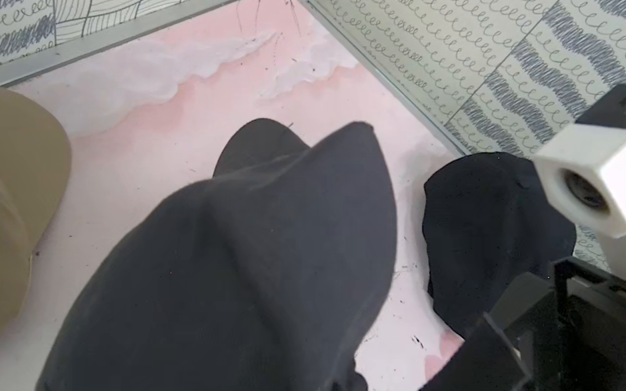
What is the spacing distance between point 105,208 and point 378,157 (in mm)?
341

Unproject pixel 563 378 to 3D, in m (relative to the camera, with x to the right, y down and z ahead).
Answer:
(0.115, 0.077, 0.213)

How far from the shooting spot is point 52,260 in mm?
359

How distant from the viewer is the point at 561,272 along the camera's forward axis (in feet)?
0.70

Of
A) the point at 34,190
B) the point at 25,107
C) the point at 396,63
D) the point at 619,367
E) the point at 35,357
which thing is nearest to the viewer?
the point at 619,367

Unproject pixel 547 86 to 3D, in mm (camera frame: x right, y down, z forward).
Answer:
(308, -136, 581)

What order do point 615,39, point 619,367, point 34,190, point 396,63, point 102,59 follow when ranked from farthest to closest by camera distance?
point 396,63, point 615,39, point 102,59, point 34,190, point 619,367

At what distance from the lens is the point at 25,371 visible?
32.2 centimetres

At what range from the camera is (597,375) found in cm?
19.7

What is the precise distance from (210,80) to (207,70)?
0.01 meters

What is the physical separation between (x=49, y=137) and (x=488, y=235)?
1.376 feet

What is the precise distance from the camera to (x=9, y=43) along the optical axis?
1.386ft

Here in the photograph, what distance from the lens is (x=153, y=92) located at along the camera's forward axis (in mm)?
469

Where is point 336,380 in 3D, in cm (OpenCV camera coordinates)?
(0.4, 3.2, 8.8)

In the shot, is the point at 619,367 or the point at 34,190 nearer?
the point at 619,367

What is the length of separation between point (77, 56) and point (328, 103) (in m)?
0.29

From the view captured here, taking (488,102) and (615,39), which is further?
(488,102)

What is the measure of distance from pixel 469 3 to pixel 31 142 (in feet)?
1.76

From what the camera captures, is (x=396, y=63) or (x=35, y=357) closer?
(x=35, y=357)

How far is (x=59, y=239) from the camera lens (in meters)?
0.37

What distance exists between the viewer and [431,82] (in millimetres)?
685

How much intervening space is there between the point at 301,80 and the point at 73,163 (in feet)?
0.92

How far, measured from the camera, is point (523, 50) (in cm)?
57.5
